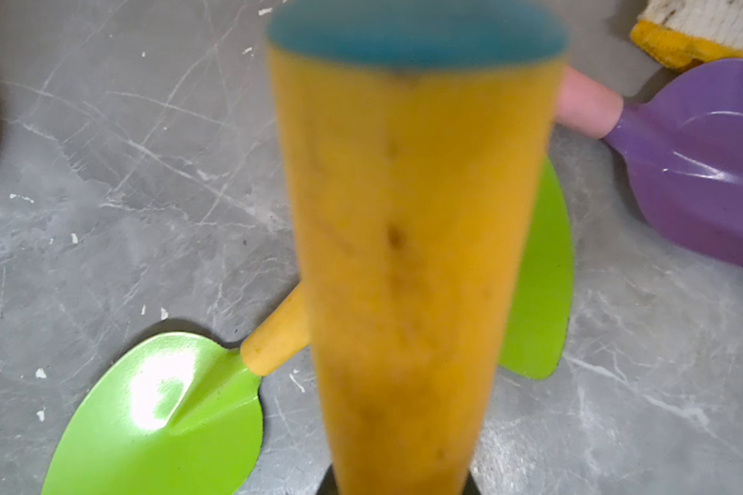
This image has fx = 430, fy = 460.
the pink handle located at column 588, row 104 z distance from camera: 157 millimetres
